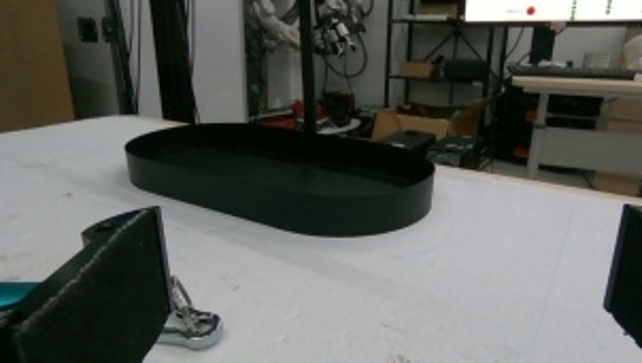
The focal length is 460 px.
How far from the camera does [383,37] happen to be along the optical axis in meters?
3.489

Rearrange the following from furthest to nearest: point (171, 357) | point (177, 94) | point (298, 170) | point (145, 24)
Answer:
point (145, 24), point (177, 94), point (298, 170), point (171, 357)

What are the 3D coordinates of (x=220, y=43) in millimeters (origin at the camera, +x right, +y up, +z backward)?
(-553, 759, -2605)

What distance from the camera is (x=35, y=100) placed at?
185.1cm

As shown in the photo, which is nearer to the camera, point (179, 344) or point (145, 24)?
point (179, 344)

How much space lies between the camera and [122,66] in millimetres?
1629

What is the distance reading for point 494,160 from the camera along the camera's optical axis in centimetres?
307.9

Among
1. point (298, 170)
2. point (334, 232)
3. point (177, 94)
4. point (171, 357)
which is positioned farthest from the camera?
point (177, 94)

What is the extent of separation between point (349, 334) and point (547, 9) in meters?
1.748

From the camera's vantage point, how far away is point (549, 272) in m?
0.259

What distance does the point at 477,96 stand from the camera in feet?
10.340

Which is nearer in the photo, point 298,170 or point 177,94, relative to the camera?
point 298,170

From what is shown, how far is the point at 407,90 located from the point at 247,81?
116.2 cm

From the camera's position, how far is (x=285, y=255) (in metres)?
0.289

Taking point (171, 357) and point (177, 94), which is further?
point (177, 94)

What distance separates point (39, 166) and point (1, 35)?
159.0cm

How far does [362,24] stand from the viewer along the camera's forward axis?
3.513 m

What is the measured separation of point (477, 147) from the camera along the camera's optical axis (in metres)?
1.972

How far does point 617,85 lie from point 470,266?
4.513 ft

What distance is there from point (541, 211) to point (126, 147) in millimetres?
359

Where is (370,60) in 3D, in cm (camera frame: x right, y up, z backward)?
(38.7, 92.7, -358.8)

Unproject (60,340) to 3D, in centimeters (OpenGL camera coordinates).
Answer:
(-3.4, -2.1, -6.1)

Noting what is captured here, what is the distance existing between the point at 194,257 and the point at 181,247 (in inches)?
0.71
